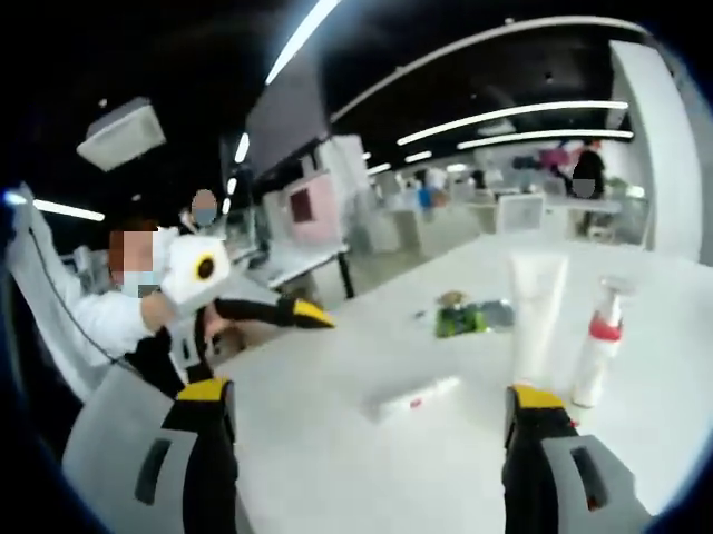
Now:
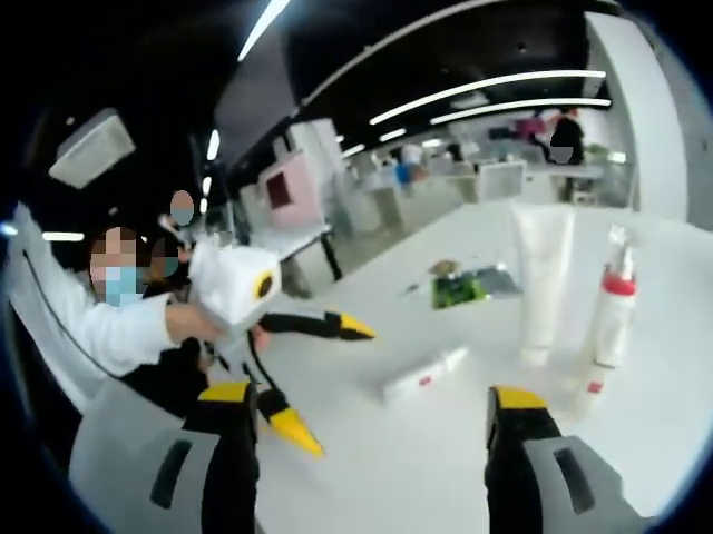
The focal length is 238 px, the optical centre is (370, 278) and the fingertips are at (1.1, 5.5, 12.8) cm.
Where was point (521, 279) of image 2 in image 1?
[514, 318]
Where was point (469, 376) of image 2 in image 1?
[459, 402]
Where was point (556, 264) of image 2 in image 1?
[547, 306]
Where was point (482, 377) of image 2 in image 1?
[473, 404]
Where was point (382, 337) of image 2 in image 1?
[385, 360]
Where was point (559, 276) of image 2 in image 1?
[549, 318]
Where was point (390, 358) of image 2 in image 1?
[388, 380]
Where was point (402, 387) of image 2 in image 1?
[394, 408]
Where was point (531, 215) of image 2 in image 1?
[527, 260]
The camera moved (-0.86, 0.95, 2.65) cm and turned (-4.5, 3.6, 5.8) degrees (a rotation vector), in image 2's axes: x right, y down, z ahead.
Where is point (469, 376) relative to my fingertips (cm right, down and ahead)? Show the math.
In image 1: (459, 402)
Lens distortion: too large to triangulate
Depth ≈ 25.0 cm
Right of the camera ≈ 11.8 cm
Down from the camera ≈ 11.7 cm
From the fingertips = (right, down, depth) - fingertips = (11.8, 11.7, 25.0) - (1.1, 5.5, 12.8) = (10.7, 6.2, 12.2) cm
Is that point where the fingertips would close? no
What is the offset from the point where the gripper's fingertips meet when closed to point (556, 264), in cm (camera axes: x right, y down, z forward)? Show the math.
In image 1: (547, 306)
Lens distortion: too large to triangulate
Depth ≈ 16.5 cm
Right of the camera ≈ 16.7 cm
Down from the camera ≈ -1.3 cm
From the fingertips = (right, down, depth) - fingertips = (16.7, -1.3, 16.5) - (1.1, 5.5, 12.8) = (15.6, -6.8, 3.7) cm
Is that point where the fingertips would close? no
